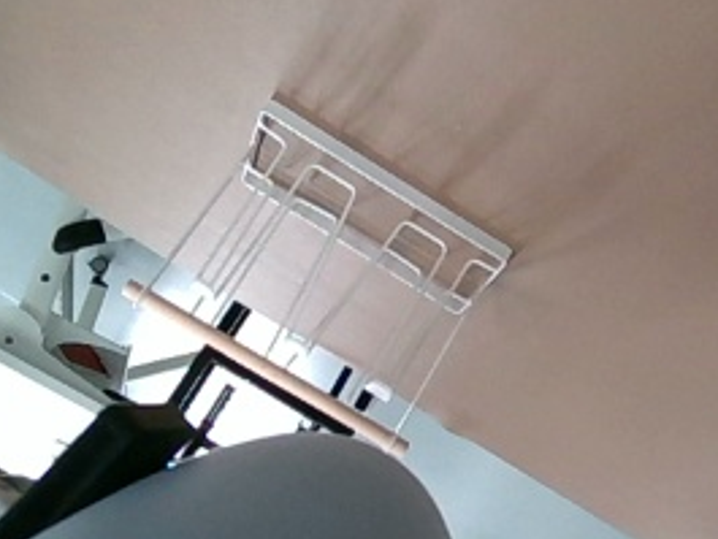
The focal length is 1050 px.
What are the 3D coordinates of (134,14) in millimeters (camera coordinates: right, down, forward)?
(-172, -199, 875)

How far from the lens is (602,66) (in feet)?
2.07

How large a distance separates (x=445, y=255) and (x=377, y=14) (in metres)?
0.27

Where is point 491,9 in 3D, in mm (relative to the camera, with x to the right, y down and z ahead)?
(82, -159, 646)

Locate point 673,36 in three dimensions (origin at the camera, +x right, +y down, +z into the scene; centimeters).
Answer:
(17.8, -13.2, 58.0)

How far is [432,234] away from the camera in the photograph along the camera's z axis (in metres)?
0.90

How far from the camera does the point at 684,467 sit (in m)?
1.03

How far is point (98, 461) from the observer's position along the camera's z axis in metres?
0.19

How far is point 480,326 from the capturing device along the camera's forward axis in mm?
1013

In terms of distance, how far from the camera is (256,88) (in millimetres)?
868

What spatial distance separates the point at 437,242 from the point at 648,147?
10.64 inches

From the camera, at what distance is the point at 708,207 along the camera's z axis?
68.5 centimetres

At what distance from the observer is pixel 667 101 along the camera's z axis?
2.047 feet

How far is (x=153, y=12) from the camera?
2.802 ft
